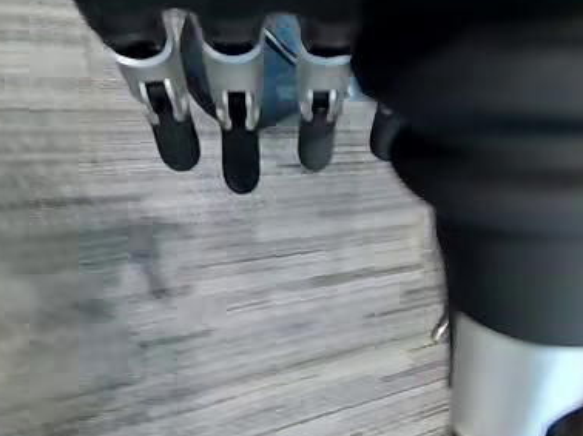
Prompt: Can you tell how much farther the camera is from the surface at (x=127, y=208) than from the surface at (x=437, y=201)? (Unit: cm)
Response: The distance from the camera to the surface at (x=127, y=208) exceeds that to the surface at (x=437, y=201) by 51.5cm.

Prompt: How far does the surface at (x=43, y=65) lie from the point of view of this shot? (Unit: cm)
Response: The distance from the camera to the surface at (x=43, y=65) is 54.1cm.

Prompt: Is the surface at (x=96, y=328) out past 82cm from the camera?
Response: No.

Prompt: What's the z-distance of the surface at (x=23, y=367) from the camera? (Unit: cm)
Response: From the viewpoint of this photo, the surface at (x=23, y=367) is 51.4cm away.

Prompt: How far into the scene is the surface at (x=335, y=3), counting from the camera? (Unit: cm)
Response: The distance between the lens and the surface at (x=335, y=3) is 6.3cm.

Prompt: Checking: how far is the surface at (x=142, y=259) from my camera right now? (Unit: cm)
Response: The surface at (x=142, y=259) lies at roughly 57.9cm from the camera.

